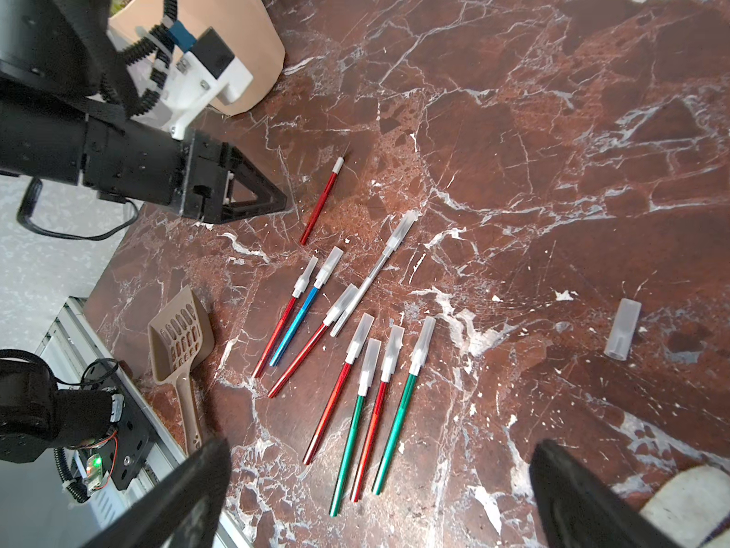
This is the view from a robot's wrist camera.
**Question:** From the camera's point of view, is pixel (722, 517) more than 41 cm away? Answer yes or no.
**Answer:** no

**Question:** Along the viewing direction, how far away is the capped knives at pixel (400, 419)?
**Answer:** 25.9 cm

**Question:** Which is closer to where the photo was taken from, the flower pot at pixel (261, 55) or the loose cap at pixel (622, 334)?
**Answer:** the loose cap

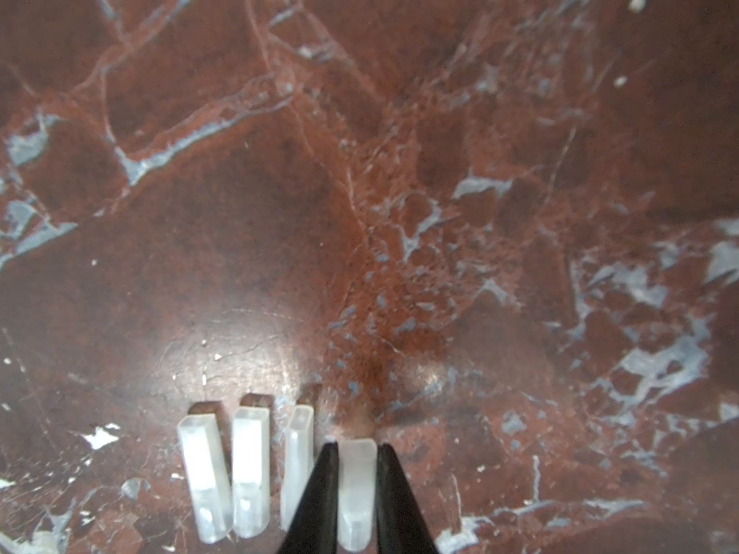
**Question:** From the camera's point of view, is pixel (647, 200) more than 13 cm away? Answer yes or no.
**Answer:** no

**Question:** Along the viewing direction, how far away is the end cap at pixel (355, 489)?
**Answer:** 9.9 cm

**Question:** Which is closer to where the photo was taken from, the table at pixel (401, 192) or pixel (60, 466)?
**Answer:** the table at pixel (401, 192)

